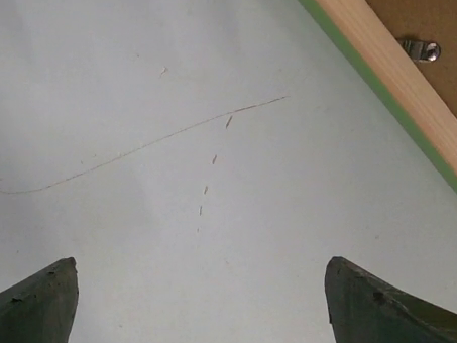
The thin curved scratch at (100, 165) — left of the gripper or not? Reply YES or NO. YES
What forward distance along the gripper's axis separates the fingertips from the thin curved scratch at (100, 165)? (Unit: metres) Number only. 0.069
